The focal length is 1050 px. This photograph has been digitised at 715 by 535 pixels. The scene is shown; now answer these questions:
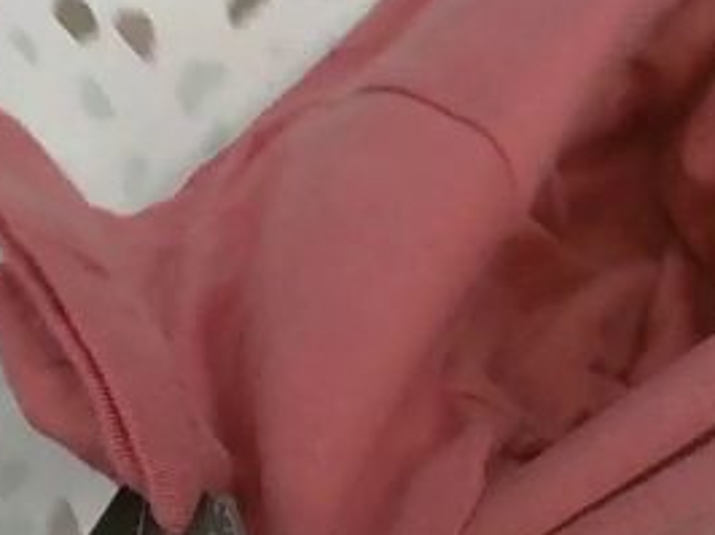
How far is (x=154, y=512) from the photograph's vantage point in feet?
0.41

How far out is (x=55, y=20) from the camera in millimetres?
367

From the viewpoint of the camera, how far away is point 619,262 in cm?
30.5

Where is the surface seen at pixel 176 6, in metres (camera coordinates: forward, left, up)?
(0.370, 0.064, 0.091)

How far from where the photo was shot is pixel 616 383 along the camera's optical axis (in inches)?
11.58

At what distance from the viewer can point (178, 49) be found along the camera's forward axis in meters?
0.37

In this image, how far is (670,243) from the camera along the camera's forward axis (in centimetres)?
30.7

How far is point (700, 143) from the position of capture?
291 millimetres

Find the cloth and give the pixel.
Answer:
(541, 248)

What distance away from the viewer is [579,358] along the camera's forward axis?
0.29 meters
